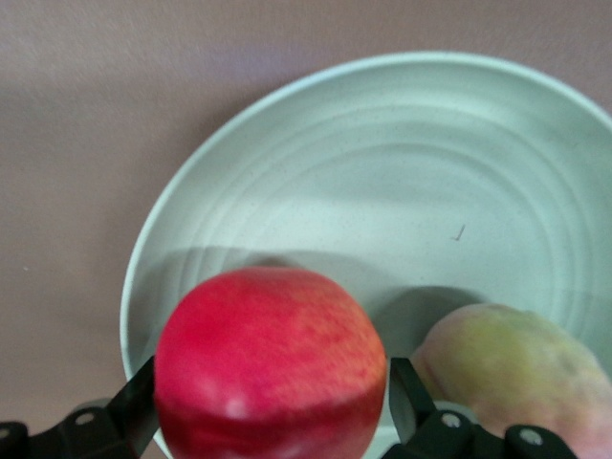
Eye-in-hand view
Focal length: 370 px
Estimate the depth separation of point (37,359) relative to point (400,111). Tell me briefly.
3.6 cm, approximately.
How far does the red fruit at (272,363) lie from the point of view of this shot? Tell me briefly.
The red fruit at (272,363) sits about 10.8 cm away.
